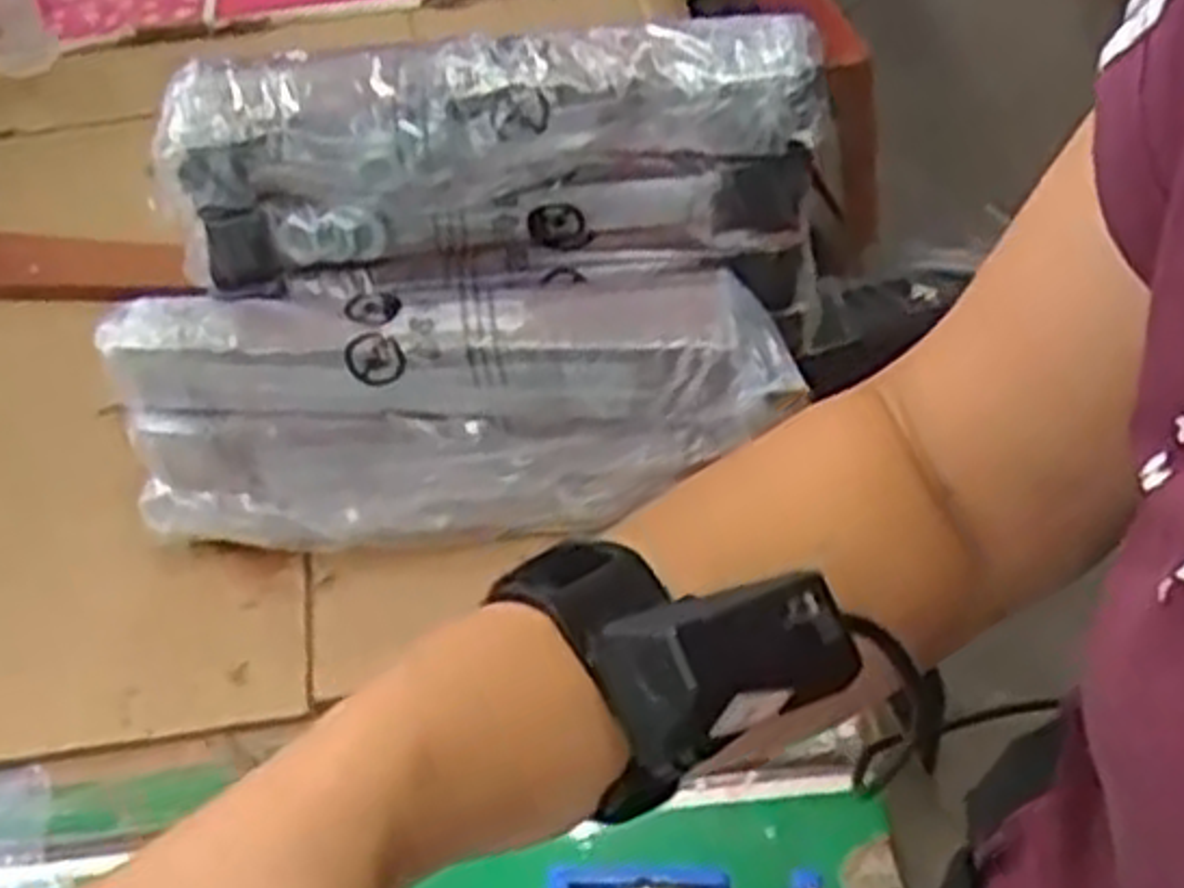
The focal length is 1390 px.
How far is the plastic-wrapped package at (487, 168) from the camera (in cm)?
80.1
